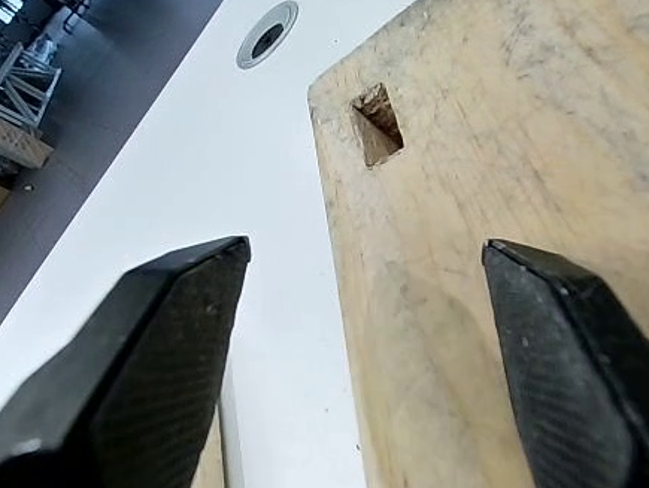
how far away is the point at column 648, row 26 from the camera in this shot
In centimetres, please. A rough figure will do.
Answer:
10 cm.
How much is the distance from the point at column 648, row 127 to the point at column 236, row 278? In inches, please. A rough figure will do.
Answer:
4 in.
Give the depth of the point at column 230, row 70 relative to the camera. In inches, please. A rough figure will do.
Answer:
13 in.
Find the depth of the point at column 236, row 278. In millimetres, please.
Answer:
100 mm.
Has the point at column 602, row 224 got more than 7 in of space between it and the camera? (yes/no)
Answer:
No.
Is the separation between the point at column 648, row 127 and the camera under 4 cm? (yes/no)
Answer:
No.
